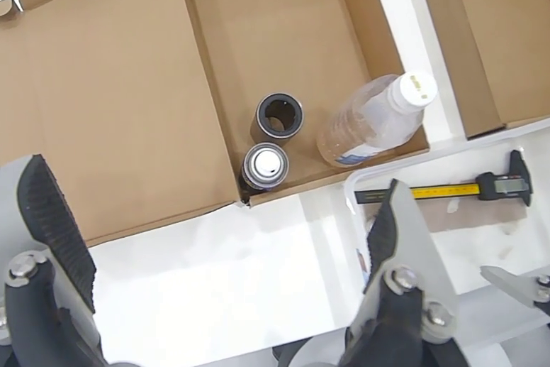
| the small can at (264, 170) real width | 4.7 centimetres |
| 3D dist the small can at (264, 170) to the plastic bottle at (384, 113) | 11.5 centimetres |
